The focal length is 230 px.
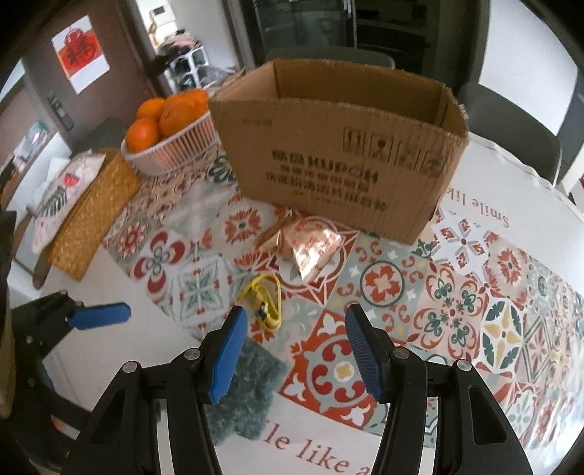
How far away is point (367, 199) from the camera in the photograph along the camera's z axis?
0.208 metres

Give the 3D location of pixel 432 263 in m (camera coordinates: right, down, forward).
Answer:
(0.162, 0.014, 0.230)

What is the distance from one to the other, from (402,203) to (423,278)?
0.309ft

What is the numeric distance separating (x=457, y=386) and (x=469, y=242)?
0.260 meters

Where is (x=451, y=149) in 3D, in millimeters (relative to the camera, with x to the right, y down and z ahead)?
(110, -72, 119)

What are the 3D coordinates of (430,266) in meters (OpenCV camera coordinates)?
(0.158, 0.017, 0.229)

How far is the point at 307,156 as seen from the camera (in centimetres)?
19.1

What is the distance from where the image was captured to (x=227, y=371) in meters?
0.081

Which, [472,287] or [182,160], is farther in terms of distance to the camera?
[182,160]

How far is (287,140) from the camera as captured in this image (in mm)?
184

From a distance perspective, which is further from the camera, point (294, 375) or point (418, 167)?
point (294, 375)

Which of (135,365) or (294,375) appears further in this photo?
(294,375)

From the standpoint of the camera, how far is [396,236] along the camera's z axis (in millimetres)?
236

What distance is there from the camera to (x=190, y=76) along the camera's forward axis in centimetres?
121.6

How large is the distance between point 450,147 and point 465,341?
0.201 metres

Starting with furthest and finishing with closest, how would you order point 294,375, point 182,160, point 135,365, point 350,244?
point 182,160
point 350,244
point 294,375
point 135,365

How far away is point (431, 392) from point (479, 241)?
0.887 feet

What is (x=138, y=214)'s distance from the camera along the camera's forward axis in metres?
0.335

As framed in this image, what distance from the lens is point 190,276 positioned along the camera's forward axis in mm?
262

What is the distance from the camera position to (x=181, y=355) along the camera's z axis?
7.3 centimetres

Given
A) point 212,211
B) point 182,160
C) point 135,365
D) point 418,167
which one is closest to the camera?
point 135,365

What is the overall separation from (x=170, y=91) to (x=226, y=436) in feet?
7.157

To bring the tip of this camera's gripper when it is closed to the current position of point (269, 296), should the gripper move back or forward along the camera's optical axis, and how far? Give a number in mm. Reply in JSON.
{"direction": "forward", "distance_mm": 98}

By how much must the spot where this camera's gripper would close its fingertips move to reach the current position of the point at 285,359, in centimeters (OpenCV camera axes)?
(-1.0, 7.1, 7.7)

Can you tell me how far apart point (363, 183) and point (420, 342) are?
0.169 metres

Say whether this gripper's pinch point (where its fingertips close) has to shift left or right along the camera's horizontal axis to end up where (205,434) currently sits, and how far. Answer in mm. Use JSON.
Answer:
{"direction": "left", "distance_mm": 26}

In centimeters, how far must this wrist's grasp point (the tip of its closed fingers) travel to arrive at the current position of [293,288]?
11.1
